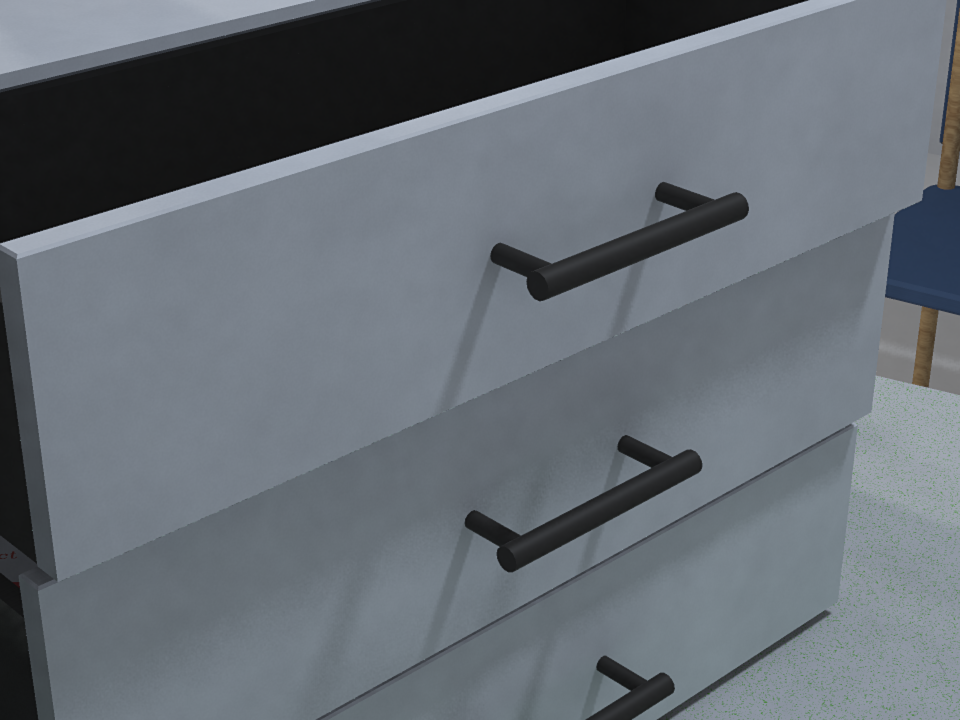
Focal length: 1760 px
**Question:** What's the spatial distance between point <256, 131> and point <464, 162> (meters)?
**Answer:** 0.193 metres

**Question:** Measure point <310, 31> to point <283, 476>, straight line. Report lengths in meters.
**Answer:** 0.257 metres

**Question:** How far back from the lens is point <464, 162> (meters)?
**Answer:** 0.608 metres

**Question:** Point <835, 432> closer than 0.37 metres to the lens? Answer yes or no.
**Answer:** no

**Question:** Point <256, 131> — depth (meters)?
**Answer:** 0.775 metres

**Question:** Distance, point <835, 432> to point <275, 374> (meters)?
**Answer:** 0.401 metres

